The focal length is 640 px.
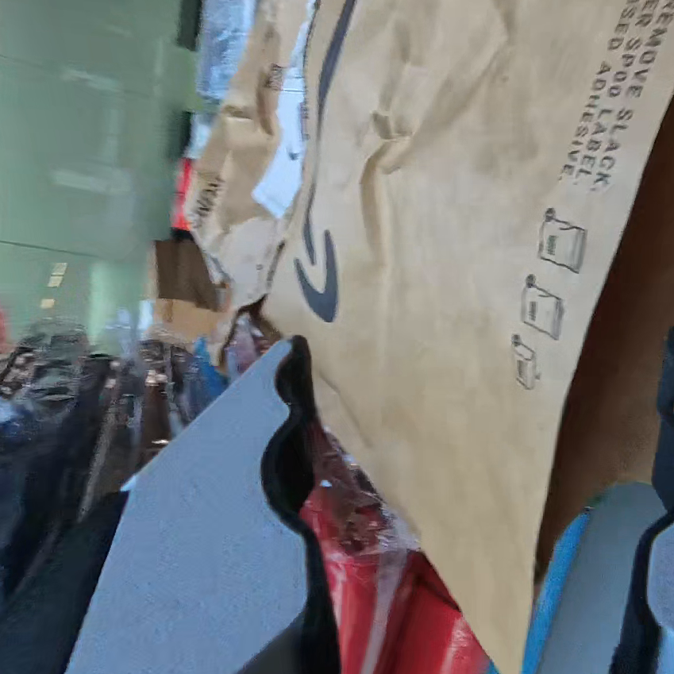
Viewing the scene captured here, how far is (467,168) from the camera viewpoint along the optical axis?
0.227 m

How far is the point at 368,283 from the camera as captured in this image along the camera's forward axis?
1.041 feet

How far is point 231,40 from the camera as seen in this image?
1.885 metres

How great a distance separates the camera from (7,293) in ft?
14.209

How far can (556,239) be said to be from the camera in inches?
6.89

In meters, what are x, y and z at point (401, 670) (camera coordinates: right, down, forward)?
(0.046, 0.213, 0.391)

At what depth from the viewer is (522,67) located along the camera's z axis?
0.206 meters

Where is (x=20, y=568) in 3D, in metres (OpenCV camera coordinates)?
(-0.134, 0.108, 0.326)

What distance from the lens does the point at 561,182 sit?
0.176m

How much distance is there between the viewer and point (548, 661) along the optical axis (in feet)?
1.503

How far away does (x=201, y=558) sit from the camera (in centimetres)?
8.3
